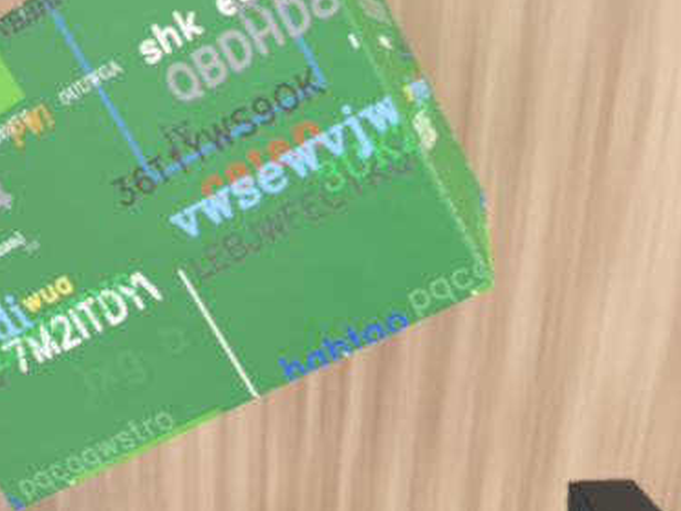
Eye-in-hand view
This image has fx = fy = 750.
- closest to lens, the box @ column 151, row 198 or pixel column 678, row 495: the box @ column 151, row 198
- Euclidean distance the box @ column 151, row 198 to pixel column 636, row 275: 13 cm
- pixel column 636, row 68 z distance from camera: 18 cm
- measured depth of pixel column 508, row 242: 20 cm
